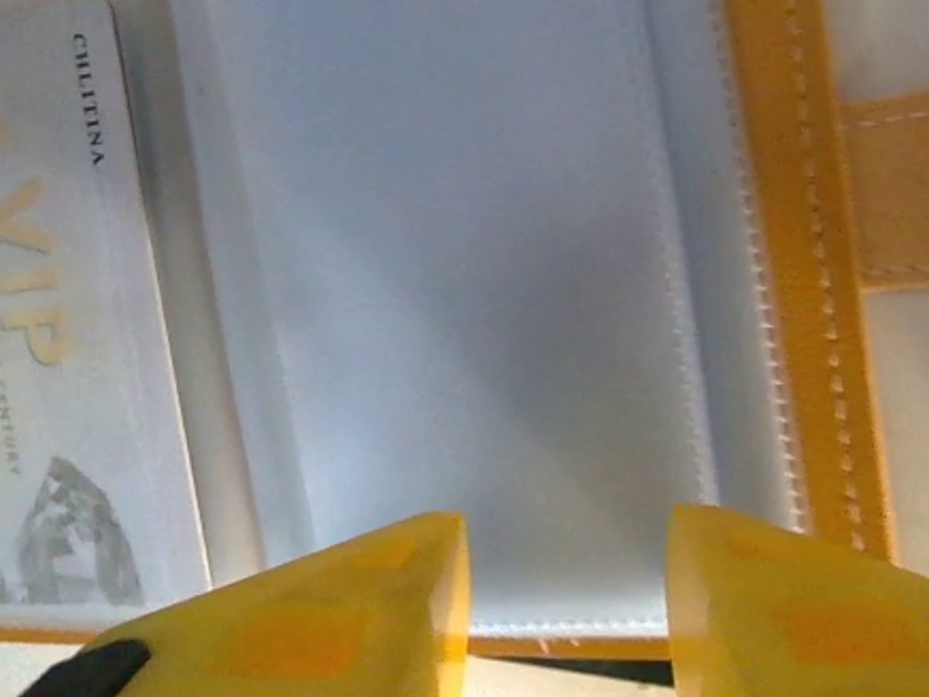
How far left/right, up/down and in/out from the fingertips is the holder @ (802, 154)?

0.025 meters to the right, then 0.041 meters up, then 0.017 meters forward

